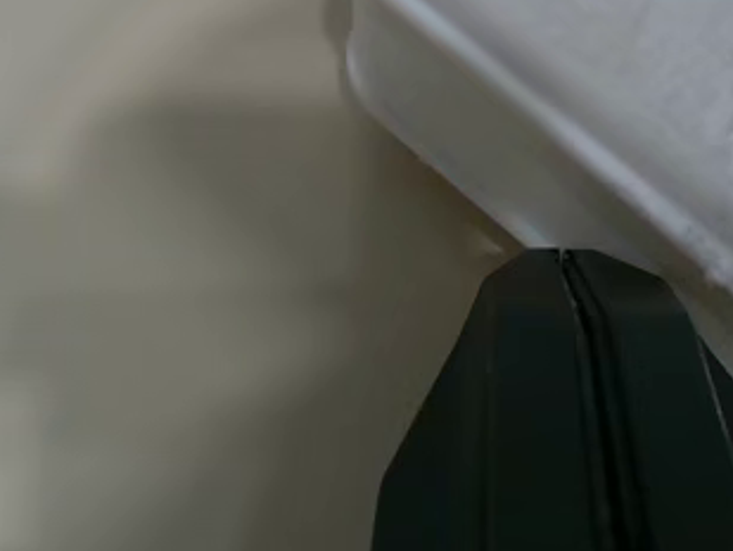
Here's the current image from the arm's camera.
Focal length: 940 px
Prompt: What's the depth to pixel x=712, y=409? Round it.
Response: 0.06 m

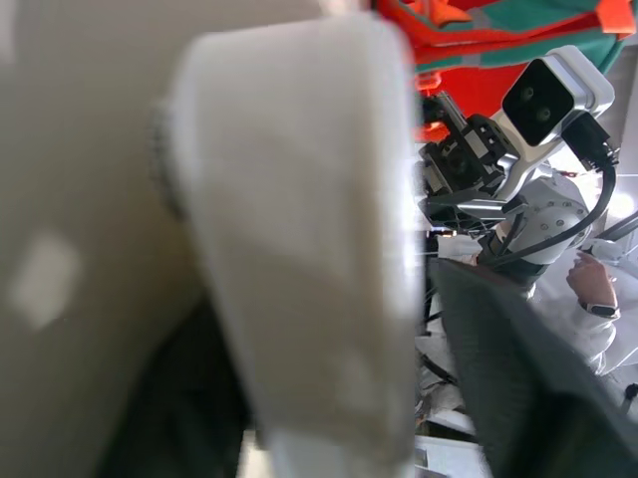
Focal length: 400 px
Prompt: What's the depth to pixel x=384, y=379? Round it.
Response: 0.06 m

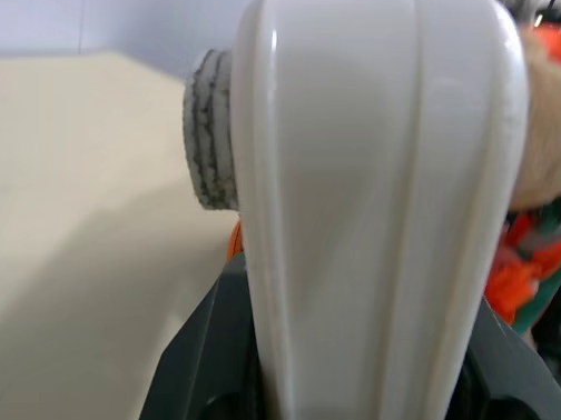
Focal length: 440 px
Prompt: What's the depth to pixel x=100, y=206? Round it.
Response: 0.36 m

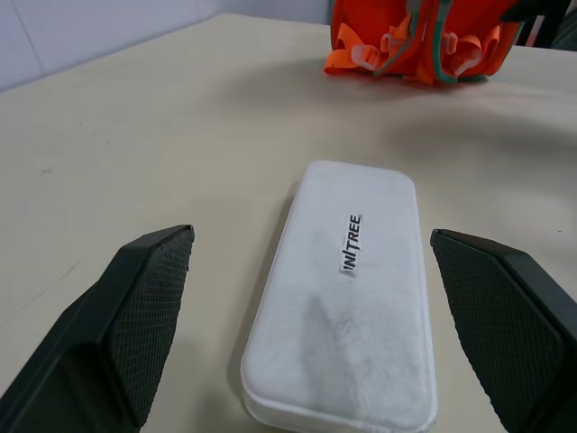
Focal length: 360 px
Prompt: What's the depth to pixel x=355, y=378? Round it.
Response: 0.13 m

